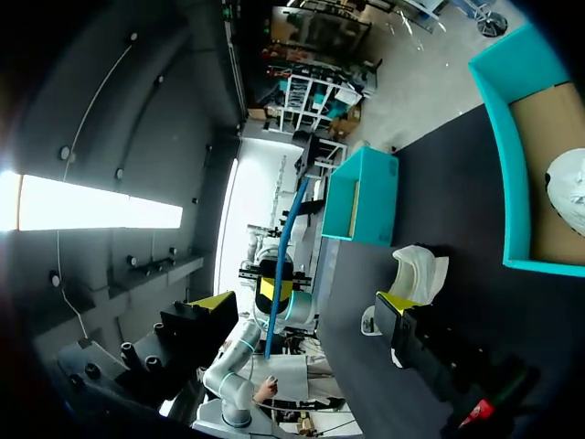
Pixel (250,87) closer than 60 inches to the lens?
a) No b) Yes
a) No
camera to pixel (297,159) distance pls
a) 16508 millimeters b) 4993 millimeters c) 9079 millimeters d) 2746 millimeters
b) 4993 millimeters
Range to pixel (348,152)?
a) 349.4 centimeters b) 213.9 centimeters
a) 349.4 centimeters
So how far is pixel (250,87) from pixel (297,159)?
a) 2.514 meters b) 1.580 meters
a) 2.514 meters
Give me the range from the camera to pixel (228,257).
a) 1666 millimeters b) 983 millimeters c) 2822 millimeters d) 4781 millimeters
d) 4781 millimeters
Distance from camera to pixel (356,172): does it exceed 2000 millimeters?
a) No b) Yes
a) No
